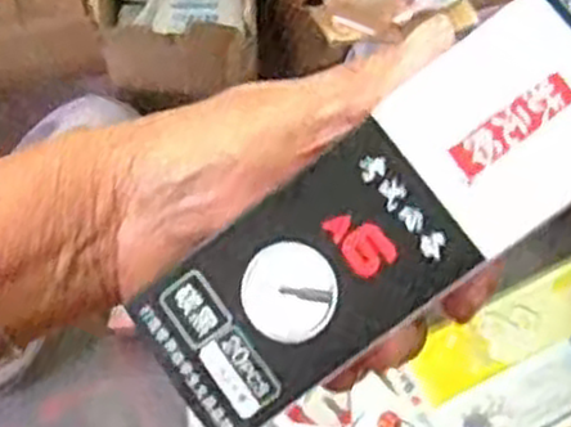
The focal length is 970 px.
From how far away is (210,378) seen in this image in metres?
0.249

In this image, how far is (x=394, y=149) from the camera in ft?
0.802

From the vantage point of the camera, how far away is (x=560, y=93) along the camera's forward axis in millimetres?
239

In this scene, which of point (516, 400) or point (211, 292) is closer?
point (211, 292)

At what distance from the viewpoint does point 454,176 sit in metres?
0.242

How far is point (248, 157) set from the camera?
0.264 meters

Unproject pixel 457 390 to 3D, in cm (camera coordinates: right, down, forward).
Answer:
(11.9, 12.3, 70.6)

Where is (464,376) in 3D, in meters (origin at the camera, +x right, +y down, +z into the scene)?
(0.125, 0.113, 0.708)

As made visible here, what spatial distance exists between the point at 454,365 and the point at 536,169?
486mm

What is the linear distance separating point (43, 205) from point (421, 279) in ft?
0.361

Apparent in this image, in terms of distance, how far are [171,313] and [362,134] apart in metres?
0.067

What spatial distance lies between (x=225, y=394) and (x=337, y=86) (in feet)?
0.284

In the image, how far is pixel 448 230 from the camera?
0.794ft

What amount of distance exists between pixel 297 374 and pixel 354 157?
0.056 m

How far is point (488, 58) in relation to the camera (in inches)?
9.50

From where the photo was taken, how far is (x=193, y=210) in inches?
10.75

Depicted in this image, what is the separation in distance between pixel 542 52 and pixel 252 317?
0.097 m

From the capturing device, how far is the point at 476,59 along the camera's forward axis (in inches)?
9.52

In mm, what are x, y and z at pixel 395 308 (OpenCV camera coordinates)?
(27, 23, 244)
